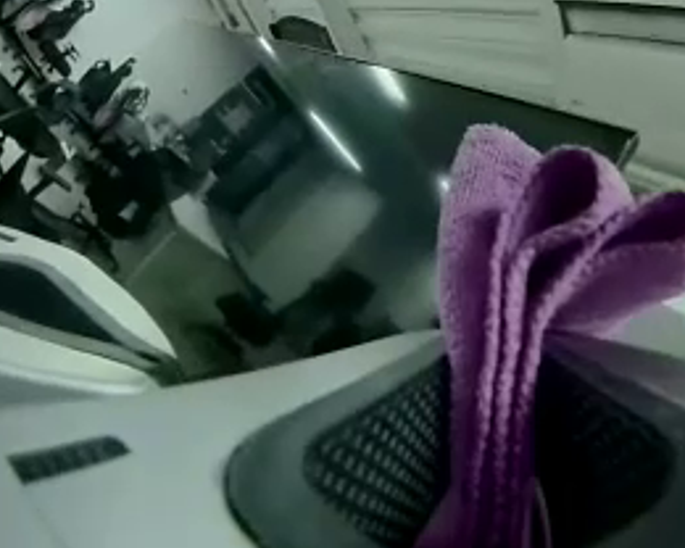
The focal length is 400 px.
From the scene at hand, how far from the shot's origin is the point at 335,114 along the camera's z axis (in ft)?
0.76

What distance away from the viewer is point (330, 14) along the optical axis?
8.357ft

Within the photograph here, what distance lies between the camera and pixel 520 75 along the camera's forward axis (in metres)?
1.64

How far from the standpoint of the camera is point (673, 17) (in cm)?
62.6

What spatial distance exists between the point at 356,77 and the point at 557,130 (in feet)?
0.48

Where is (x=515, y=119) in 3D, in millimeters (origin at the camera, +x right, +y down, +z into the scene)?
(74, -66, 155)

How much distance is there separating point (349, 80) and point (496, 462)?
0.753 feet

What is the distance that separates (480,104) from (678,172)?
4.077ft

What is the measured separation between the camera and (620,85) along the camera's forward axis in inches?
34.71

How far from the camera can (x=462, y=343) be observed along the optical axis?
0.09 meters

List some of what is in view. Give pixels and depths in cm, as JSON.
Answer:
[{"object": "cloth", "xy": [522, 372], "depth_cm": 8.9}]

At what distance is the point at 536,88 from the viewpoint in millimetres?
1613

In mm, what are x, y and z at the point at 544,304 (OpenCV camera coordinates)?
(45, 9, 86)

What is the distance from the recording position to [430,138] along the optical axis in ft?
0.59
